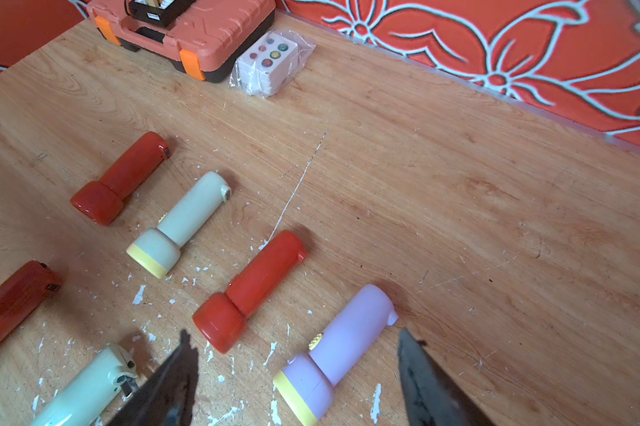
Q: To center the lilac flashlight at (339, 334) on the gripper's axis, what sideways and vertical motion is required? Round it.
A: You'd move 1 inch right and 5 inches down.
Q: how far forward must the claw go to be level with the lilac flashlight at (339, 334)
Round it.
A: It's 4 inches.
